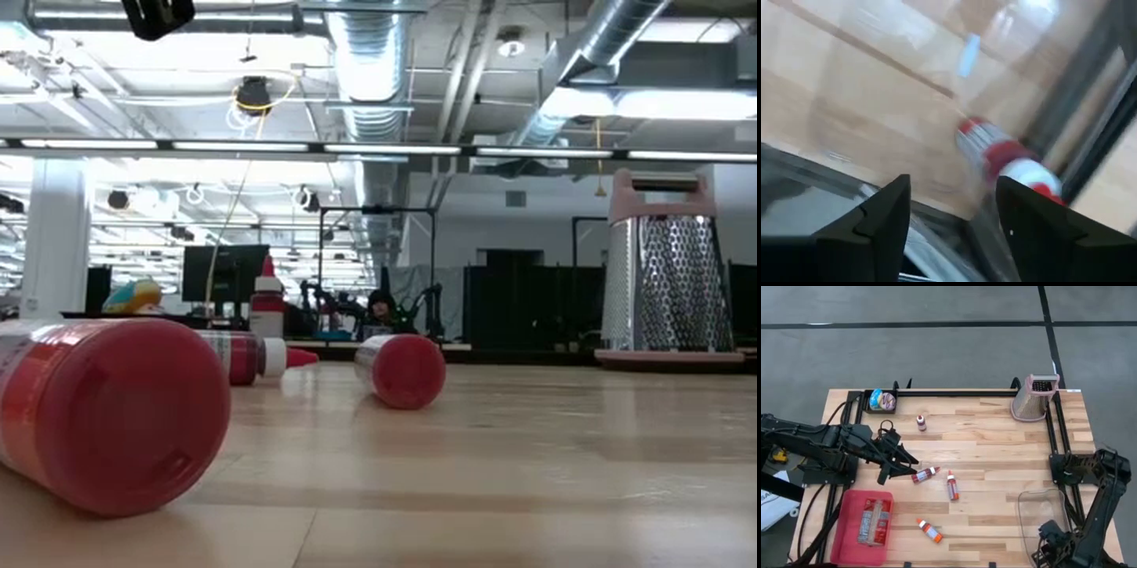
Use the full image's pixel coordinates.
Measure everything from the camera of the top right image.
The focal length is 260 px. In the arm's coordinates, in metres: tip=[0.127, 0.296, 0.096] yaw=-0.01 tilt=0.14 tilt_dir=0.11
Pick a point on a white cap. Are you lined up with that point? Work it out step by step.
White cap: pixel (1024, 174)
Going straight down, the gripper lands at: (924, 120)
Offset right in the picture ≈ 0.042 m
Offset up in the picture ≈ -0.008 m
Picture right, in the arm's axes = (cos(yaw), sin(yaw)) = (cos(-0.01), sin(-0.01)) = (1.000, -0.010)
Picture up, in the arm's axes = (-sin(yaw), cos(yaw)) = (0.010, 1.000)
Move = offset right × picture right + offset up × picture up = 0.042 × (1.000, -0.010) + (-0.008) × (0.010, 1.000) = (0.042, -0.008) m
New position = tip + move = (0.127, 0.296) + (0.042, -0.008) = (0.169, 0.288) m
Distance to move = √(0.042² + (-0.008)²) = 0.043 m
Lined up (within 0.02 m)? 0.043 ≥ 0.02, so no
